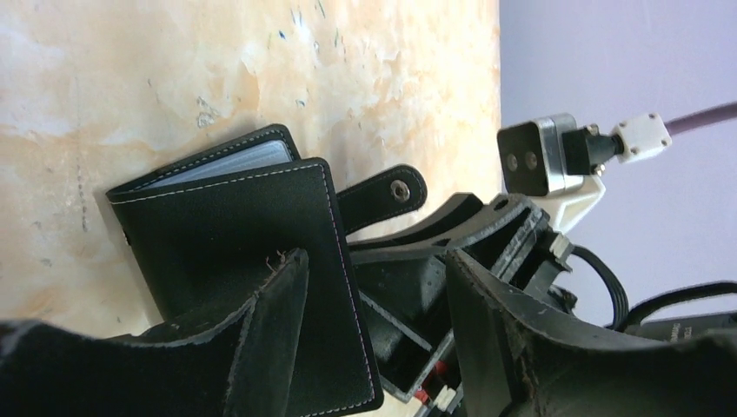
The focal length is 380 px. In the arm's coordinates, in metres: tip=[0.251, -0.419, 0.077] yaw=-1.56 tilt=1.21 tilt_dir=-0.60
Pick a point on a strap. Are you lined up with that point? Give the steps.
Strap: at (388, 195)
Going straight down, the gripper lands at: (264, 247)
Gap right in the picture ≈ 0.018 m
Gap up in the picture ≈ 0.025 m
Picture right, in the arm's axes = (cos(yaw), sin(yaw)) = (cos(-1.56), sin(-1.56)) = (0.011, -1.000)
Picture up, in the arm's axes = (-sin(yaw), cos(yaw)) = (1.000, 0.011)
Move = gap right · picture right + gap up · picture up = 0.018 · (0.011, -1.000) + 0.025 · (1.000, 0.011) = (0.025, -0.018) m
Goal = tip + move = (0.251, -0.419) + (0.025, -0.018) = (0.276, -0.437) m
Distance to move = √(0.025² + (-0.018)²) = 0.031 m
Lined up (within 0.02 m)? 0.031 ≥ 0.02, so no
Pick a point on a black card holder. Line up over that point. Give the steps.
Black card holder: at (213, 223)
Going straight down, the gripper lands at: (264, 247)
Gap right in the picture ≈ -0.045 m
Gap up in the picture ≈ 0.013 m
Picture right, in the arm's axes = (cos(yaw), sin(yaw)) = (cos(-1.56), sin(-1.56)) = (0.011, -1.000)
Picture up, in the arm's axes = (-sin(yaw), cos(yaw)) = (1.000, 0.011)
Move = gap right · picture right + gap up · picture up = -0.045 · (0.011, -1.000) + 0.013 · (1.000, 0.011) = (0.013, 0.045) m
Goal = tip + move = (0.251, -0.419) + (0.013, 0.045) = (0.264, -0.374) m
Distance to move = √(0.013² + 0.045²) = 0.047 m
Already lined up (within 0.02 m)? 0.047 ≥ 0.02, so no
